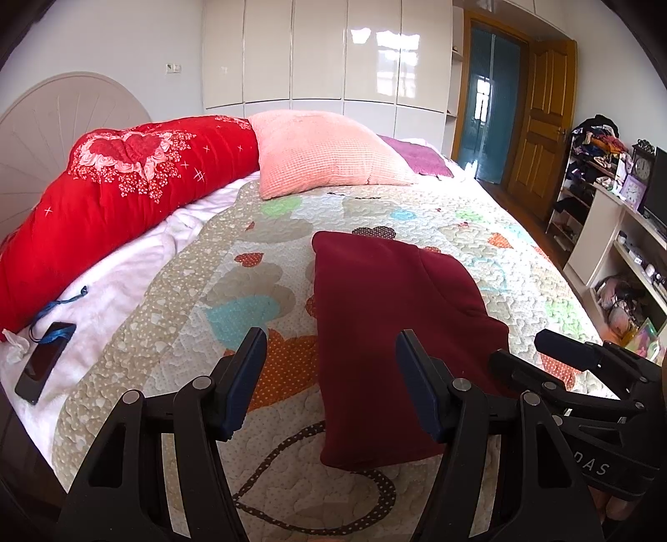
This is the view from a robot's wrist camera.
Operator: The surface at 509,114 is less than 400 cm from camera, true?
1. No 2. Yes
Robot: 2.
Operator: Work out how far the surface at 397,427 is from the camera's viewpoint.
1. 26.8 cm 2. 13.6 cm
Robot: 2.
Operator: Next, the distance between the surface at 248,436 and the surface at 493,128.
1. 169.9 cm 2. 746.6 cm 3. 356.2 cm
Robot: 3.
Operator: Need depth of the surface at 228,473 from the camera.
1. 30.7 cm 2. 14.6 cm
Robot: 2.
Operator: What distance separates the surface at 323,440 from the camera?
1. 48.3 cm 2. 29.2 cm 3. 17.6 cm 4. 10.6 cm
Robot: 3.
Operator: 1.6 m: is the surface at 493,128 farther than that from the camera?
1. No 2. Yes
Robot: 2.
